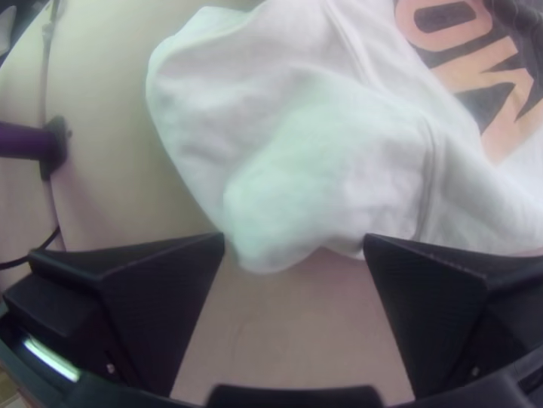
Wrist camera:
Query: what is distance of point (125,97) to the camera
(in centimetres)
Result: Estimated at 15.6 cm.
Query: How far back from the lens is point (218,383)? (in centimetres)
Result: It's 16.7 cm away.
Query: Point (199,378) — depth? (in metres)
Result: Approximately 0.169 m.
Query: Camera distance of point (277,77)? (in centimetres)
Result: Roughly 10.4 cm from the viewpoint.
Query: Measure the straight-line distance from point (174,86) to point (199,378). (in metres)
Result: Straight line: 0.205 m.
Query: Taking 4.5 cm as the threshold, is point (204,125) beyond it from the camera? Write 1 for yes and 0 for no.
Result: 1
